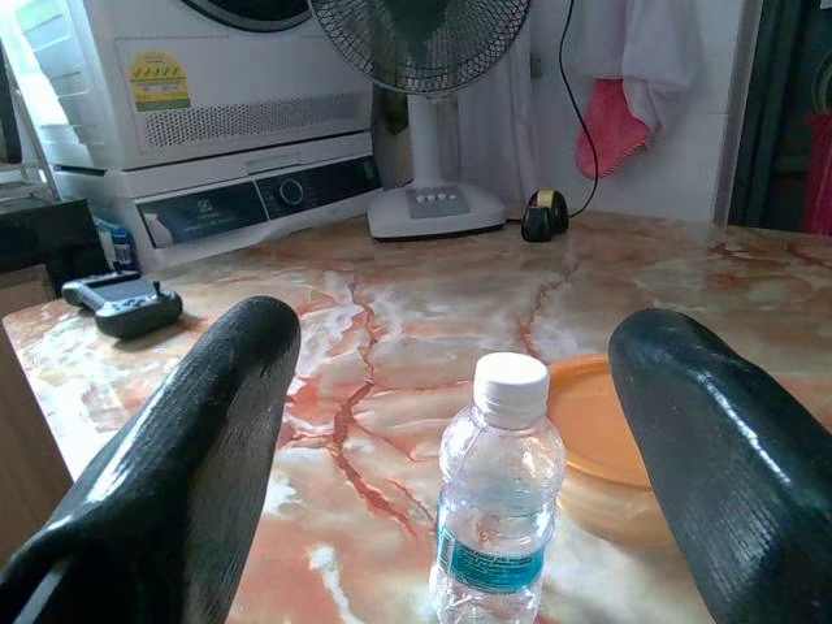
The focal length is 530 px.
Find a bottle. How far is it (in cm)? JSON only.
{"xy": [498, 501], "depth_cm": 20.1}
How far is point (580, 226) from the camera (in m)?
0.852
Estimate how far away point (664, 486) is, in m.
0.083
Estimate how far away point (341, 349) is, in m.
0.523
